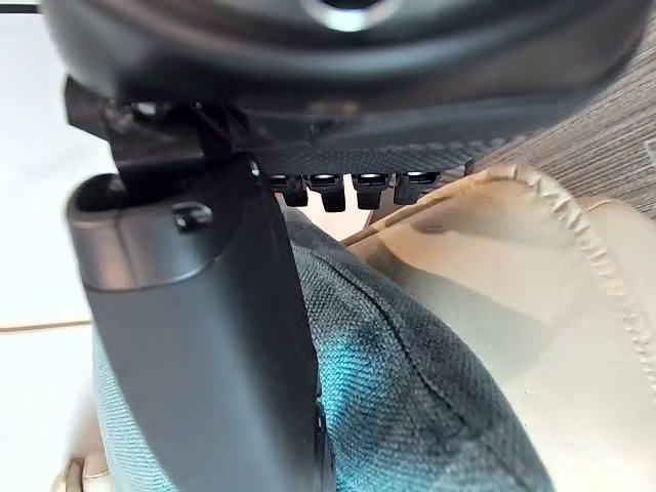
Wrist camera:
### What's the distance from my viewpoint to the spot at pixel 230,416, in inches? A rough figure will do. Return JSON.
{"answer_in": 2}

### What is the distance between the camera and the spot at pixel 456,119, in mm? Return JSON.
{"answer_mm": 52}

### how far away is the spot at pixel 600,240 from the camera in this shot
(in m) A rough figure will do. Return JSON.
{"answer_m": 0.13}

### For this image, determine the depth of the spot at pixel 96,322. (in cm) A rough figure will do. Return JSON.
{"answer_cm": 5}

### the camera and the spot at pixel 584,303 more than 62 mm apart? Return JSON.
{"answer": true}

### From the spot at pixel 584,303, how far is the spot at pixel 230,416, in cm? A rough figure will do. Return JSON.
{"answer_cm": 15}

